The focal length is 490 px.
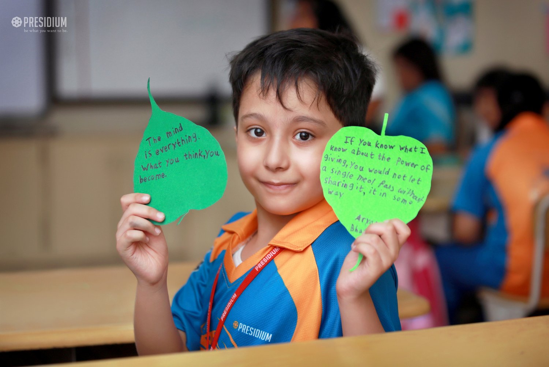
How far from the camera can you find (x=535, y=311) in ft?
6.64

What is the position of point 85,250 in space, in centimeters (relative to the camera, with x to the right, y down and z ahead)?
(-131, 47, 337)

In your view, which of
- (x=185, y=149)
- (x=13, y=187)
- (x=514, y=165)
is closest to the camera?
(x=185, y=149)

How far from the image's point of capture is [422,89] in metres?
3.31

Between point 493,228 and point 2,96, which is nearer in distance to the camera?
point 493,228

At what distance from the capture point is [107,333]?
0.87 m

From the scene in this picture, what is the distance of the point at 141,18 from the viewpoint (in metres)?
3.65

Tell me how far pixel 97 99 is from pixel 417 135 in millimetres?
2357

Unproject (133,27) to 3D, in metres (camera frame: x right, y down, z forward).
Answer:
(-1.05, -1.17, 3.64)

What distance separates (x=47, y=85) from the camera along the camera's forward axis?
353 cm

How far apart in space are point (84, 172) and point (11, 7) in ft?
3.65

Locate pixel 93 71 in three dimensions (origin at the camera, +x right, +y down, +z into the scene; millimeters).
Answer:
(-1352, -838, 3646)

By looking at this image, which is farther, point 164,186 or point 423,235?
point 423,235

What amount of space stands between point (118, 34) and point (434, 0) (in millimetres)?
2628

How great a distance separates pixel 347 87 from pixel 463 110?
3679 millimetres

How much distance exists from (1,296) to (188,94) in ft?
9.67

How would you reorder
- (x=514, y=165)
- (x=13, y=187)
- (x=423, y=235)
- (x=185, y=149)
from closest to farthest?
(x=185, y=149)
(x=514, y=165)
(x=423, y=235)
(x=13, y=187)

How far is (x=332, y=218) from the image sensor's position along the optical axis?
81 cm

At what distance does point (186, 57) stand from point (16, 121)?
131 cm

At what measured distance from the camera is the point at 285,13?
3971 mm

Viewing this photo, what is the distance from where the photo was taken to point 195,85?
3.82 metres

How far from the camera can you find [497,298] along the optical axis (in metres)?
1.99

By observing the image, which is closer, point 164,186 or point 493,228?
point 164,186
